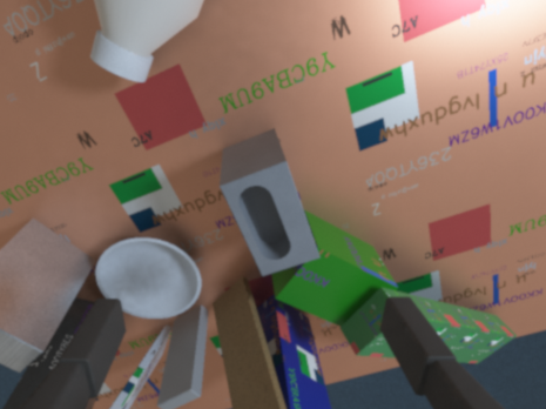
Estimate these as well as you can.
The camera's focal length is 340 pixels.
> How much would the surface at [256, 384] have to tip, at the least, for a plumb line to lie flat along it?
16 degrees
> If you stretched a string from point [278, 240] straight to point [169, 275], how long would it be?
11.6 cm
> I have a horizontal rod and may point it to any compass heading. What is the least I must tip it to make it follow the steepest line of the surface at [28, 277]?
90 degrees
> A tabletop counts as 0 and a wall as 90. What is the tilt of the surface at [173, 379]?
90 degrees
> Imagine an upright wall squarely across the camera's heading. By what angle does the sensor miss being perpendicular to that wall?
28 degrees
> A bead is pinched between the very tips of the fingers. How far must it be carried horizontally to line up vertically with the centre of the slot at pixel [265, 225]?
1.1 cm
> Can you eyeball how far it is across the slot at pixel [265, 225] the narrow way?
2.0 cm
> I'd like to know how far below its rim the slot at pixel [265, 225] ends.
1.9 cm
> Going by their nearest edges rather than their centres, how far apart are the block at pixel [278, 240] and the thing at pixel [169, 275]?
5.5 cm
